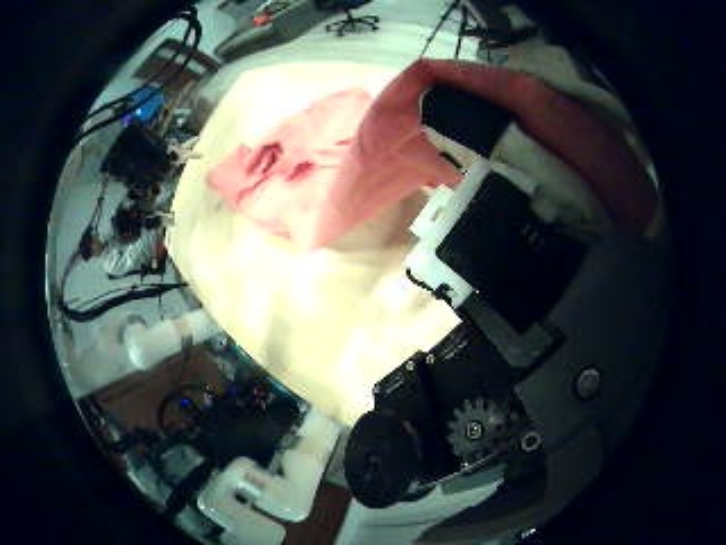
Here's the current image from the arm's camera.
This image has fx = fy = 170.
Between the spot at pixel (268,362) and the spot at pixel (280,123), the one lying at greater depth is the spot at pixel (268,362).
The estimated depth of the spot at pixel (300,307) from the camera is 12.6 inches.
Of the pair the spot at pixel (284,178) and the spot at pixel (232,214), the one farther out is the spot at pixel (232,214).
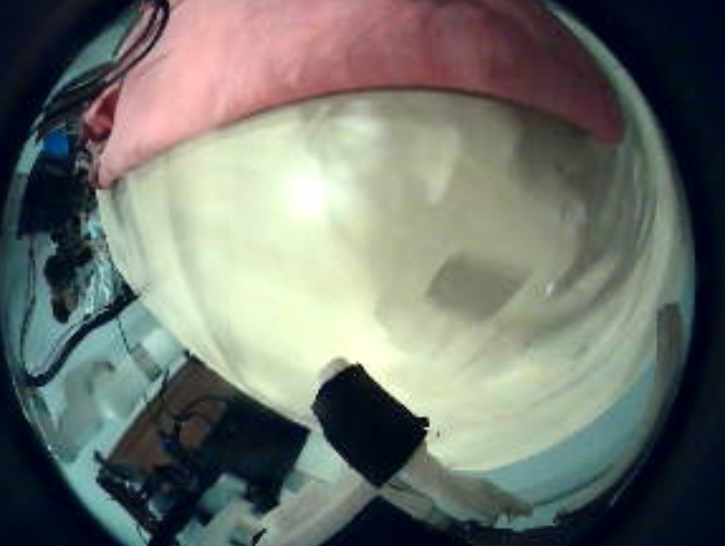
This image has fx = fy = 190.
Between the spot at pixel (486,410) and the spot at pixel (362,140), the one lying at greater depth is the spot at pixel (486,410).
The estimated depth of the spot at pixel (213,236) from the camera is 4.1 inches.
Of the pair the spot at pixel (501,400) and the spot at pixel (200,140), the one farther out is the spot at pixel (501,400).
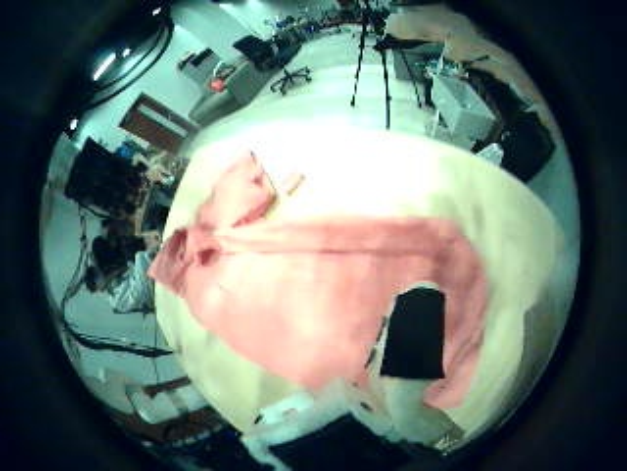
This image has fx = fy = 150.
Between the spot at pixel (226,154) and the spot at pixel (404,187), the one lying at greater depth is the spot at pixel (226,154).
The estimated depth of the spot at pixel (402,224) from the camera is 4.6 inches.
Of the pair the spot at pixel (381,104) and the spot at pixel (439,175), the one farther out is the spot at pixel (381,104).
